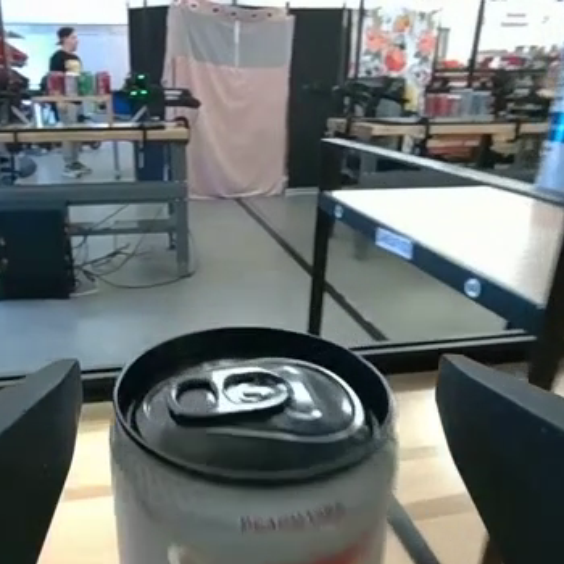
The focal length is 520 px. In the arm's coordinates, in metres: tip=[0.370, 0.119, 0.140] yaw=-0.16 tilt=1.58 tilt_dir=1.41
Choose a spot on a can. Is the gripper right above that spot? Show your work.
Can: at (253, 468)
Spot straight below the gripper: (258, 386)
Error right in the picture ≈ -0.003 m
Error up in the picture ≈ -0.022 m
Picture right, in the arm's axes = (cos(yaw), sin(yaw)) = (cos(-0.16), sin(-0.16)) = (0.987, -0.159)
Picture up, in the arm's axes = (-sin(yaw), cos(yaw)) = (0.159, 0.987)
Move = error right · picture right + error up · picture up = -0.003 · (0.987, -0.159) + (-0.022) · (0.159, 0.987) = (-0.006, -0.021) m
Target = tip + move = (0.370, 0.119) + (-0.006, -0.021) = (0.364, 0.098) m
Length of the move = √((-0.006)² + (-0.021)²) = 0.022 m
Lined up (within 0.02 m)? 0.022 ≥ 0.02, so no
